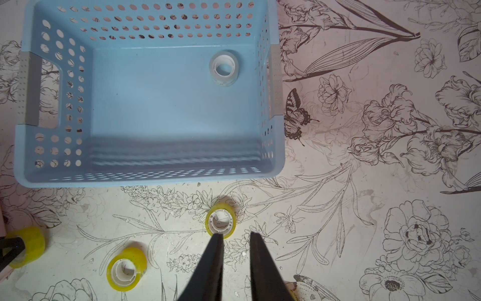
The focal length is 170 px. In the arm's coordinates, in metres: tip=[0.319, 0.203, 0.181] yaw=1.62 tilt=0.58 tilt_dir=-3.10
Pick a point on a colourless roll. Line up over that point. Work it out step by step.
Colourless roll: at (224, 68)
Where the gripper would land: (237, 196)
Error right in the image ≈ -0.023 m
Error up in the image ≈ 0.193 m
Image right, in the arm's axes = (cos(yaw), sin(yaw)) = (cos(1.62), sin(1.62)) = (-0.049, 0.999)
Image up, in the arm's axes = (-sin(yaw), cos(yaw)) = (-0.999, -0.049)
Move = error right · image right + error up · image up = -0.023 · (-0.049, 0.999) + 0.193 · (-0.999, -0.049) = (-0.192, -0.032) m
Target = tip + move = (0.319, 0.203) + (-0.192, -0.032) = (0.127, 0.171) m
Length of the move = √((-0.192)² + (-0.032)²) = 0.195 m
Already lined up (within 0.02 m)? 0.195 ≥ 0.02, so no
